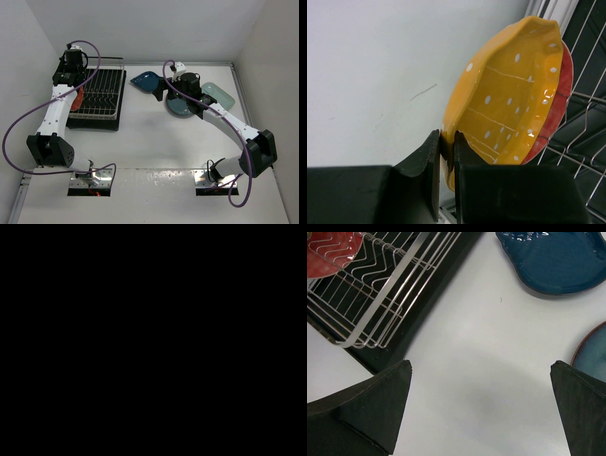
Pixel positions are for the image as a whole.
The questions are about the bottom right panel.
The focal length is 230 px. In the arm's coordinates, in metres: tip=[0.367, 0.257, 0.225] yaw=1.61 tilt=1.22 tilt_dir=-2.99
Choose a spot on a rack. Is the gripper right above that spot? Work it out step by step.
Rack: pixel (392, 276)
Going straight down, the gripper lands at: (528, 395)
Gap right in the picture: about -0.160 m
Gap up in the picture: about 0.157 m
Picture right, in the arm's axes = (cos(yaw), sin(yaw)) = (cos(1.61), sin(1.61)) = (-0.039, 0.999)
Picture up, in the arm's axes = (-sin(yaw), cos(yaw)) = (-0.999, -0.039)
Move = gap right * picture right + gap up * picture up = -0.160 * (-0.039, 0.999) + 0.157 * (-0.999, -0.039) = (-0.151, -0.166) m
New position = tip + move = (0.367, 0.257) + (-0.151, -0.166) = (0.216, 0.091) m
Length of the move = sqrt((-0.151)^2 + (-0.166)^2) = 0.224 m
Lined up (within 0.02 m)? 0.224 >= 0.02, so no
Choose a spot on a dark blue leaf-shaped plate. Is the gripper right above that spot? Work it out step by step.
Dark blue leaf-shaped plate: pixel (560, 253)
Going straight down, the gripper lands at: (528, 395)
Gap right in the picture: about 0.075 m
Gap up in the picture: about 0.228 m
Picture right, in the arm's axes = (cos(yaw), sin(yaw)) = (cos(1.61), sin(1.61)) = (-0.039, 0.999)
Picture up, in the arm's axes = (-sin(yaw), cos(yaw)) = (-0.999, -0.039)
Move = gap right * picture right + gap up * picture up = 0.075 * (-0.039, 0.999) + 0.228 * (-0.999, -0.039) = (-0.231, 0.066) m
New position = tip + move = (0.367, 0.257) + (-0.231, 0.066) = (0.136, 0.323) m
Length of the move = sqrt((-0.231)^2 + 0.066^2) = 0.240 m
Lined up (within 0.02 m)? 0.240 >= 0.02, so no
